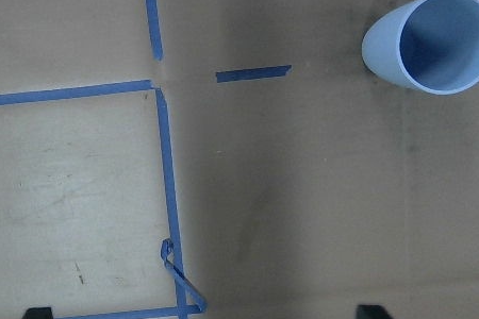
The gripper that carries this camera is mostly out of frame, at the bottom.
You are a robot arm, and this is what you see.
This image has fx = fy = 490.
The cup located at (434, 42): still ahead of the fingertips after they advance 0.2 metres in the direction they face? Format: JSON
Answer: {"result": true}
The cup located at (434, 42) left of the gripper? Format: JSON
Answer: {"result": false}
